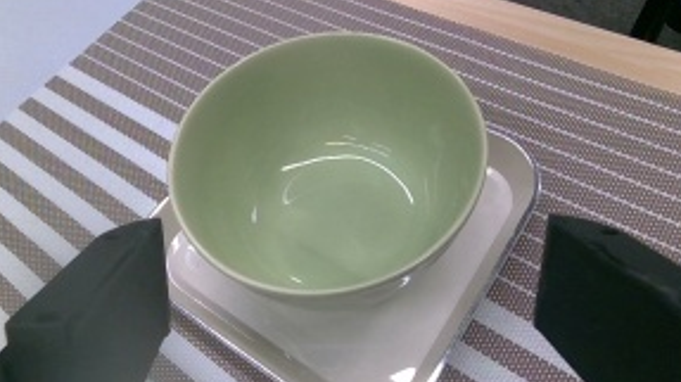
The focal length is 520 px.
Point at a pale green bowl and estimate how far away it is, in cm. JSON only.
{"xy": [328, 157], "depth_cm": 25.2}
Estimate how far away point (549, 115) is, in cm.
26.9
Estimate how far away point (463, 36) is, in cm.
30.9
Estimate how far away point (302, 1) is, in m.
0.350
